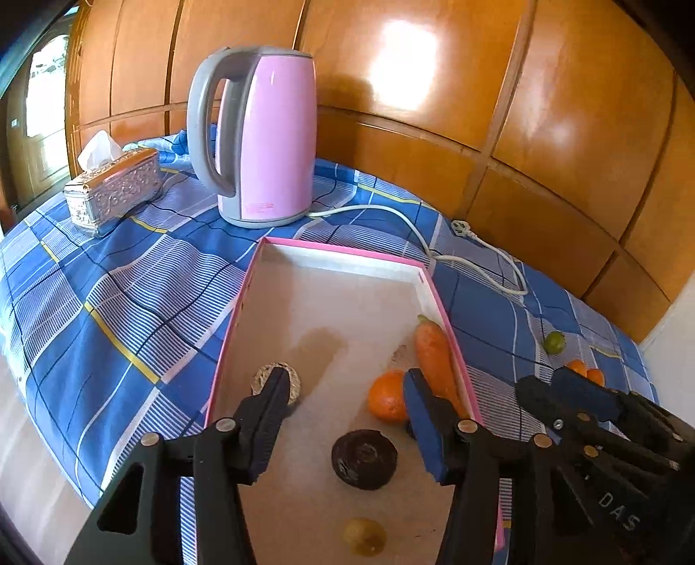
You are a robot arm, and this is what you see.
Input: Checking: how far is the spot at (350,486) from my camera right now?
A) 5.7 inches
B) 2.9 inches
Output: A) 5.7 inches
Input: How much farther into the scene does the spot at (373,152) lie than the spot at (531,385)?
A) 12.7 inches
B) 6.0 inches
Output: A) 12.7 inches
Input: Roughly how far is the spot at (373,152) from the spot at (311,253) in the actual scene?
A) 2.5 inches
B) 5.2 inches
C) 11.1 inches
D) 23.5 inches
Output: C) 11.1 inches
